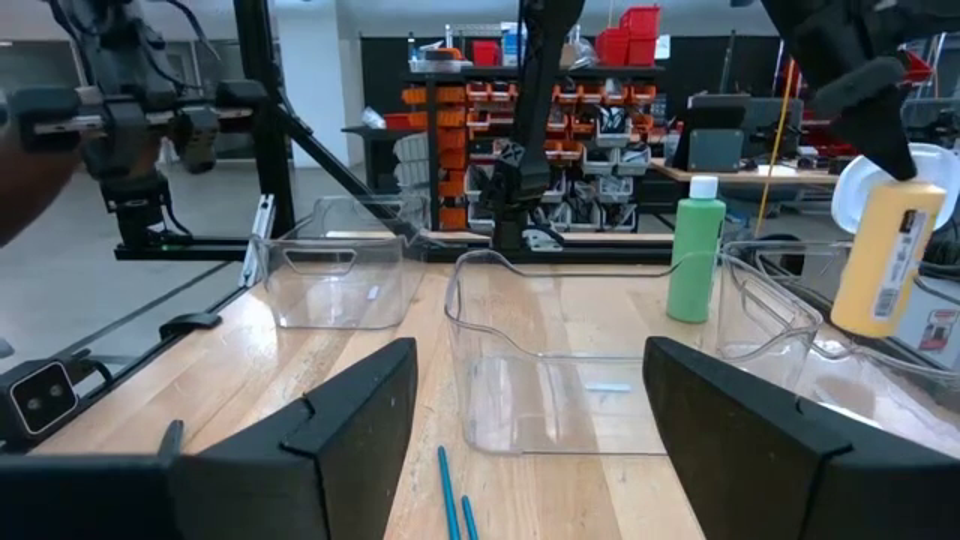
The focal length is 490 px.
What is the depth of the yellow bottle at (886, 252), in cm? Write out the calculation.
True size ≈ 14.6 cm
Edge pixels: (858, 333), (912, 180)
Size in the image = √((912 - 858)² + (333 - 180)²) = 162 px
Distance = focal length · true size / size in the image = 490 · 14.6 / 162 = 44.2 cm
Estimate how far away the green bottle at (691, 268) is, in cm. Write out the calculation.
True size ≈ 16.6 cm
Edge pixels: (683, 321), (707, 176)
Size in the image = √((707 - 683)² + (321 - 176)²) = 147 px
Distance = focal length · true size / size in the image = 490 · 16.6 / 147 = 55.3 cm
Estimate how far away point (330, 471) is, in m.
0.062
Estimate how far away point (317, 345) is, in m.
0.511
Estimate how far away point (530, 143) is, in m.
0.691
